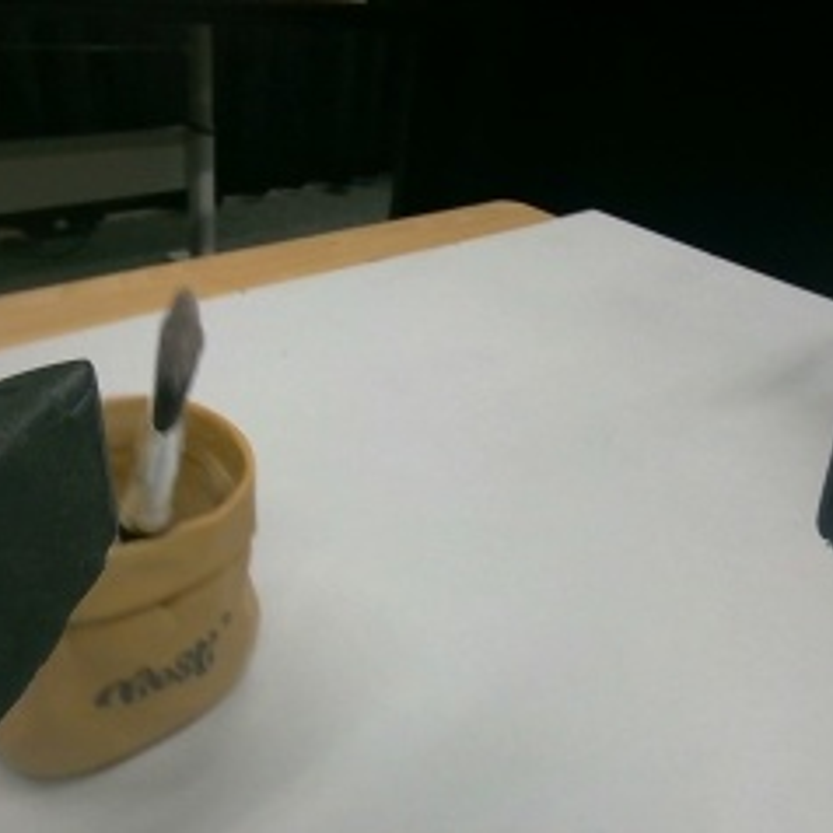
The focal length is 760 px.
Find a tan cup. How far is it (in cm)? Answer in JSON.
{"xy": [148, 663], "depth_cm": 19.5}
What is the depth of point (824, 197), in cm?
95.8
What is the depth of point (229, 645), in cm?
21.9
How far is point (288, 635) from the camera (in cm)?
25.9
